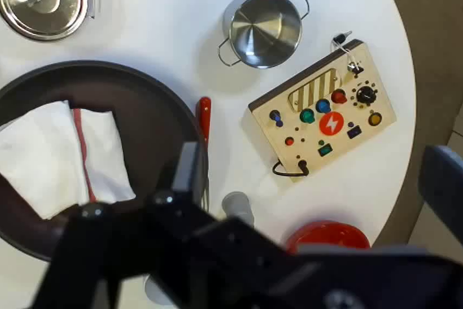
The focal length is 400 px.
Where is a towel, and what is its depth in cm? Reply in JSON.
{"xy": [53, 150], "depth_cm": 53.7}
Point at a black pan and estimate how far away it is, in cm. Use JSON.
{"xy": [102, 86], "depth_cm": 54.6}
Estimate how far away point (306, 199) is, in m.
0.67
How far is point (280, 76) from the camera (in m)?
0.59
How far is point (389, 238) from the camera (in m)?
1.73
